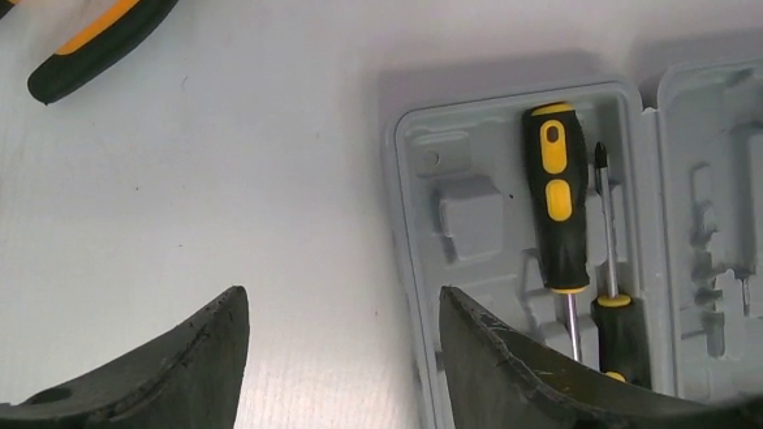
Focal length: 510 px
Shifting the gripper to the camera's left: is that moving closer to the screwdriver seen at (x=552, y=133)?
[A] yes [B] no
[B] no
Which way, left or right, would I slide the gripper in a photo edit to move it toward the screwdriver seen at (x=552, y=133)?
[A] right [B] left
[A] right
